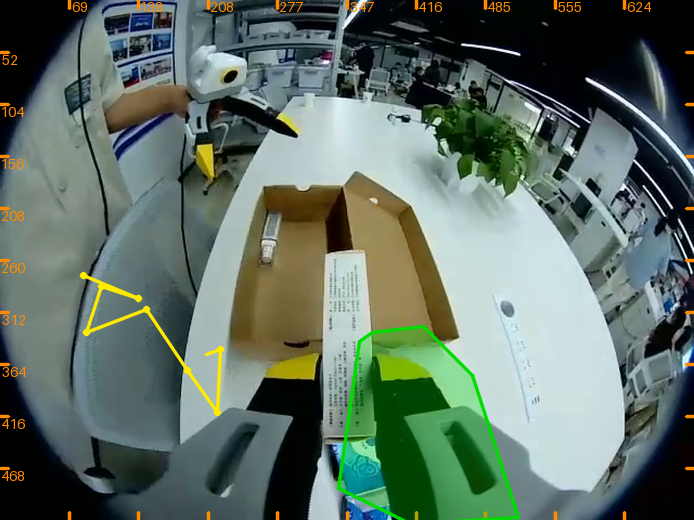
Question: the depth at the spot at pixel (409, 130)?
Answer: Around 100.8 cm.

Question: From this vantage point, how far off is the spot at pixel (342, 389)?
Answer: Around 10.1 cm.

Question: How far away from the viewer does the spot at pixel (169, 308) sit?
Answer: Around 29.3 cm.

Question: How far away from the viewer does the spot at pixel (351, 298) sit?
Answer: Around 13.4 cm.

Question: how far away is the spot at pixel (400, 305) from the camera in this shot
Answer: Around 31.5 cm.

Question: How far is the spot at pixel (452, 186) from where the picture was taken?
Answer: Around 65.4 cm.

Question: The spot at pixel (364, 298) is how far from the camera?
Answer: Around 13.4 cm.

